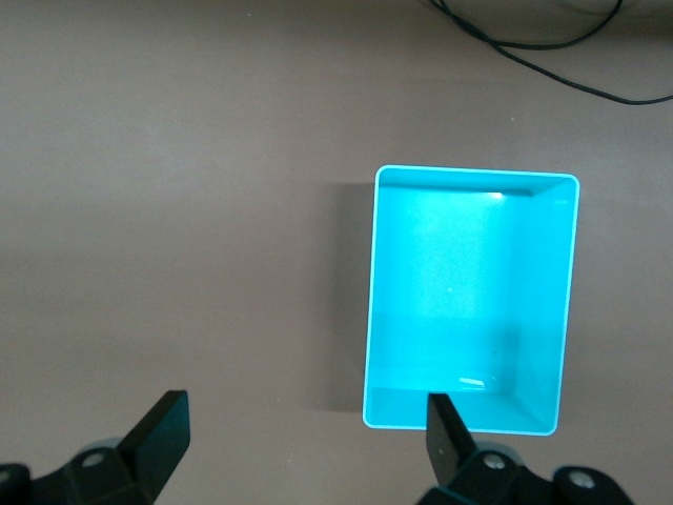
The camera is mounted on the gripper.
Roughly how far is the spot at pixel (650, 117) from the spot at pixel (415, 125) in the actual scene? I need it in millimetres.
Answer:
329 millimetres.
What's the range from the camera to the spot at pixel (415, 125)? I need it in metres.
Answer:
0.570 metres.
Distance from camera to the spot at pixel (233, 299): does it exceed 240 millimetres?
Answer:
Yes.
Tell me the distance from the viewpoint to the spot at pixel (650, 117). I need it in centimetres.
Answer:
56.5 centimetres.
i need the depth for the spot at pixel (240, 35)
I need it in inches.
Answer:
22.2 inches.
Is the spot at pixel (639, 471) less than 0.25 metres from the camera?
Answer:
No.
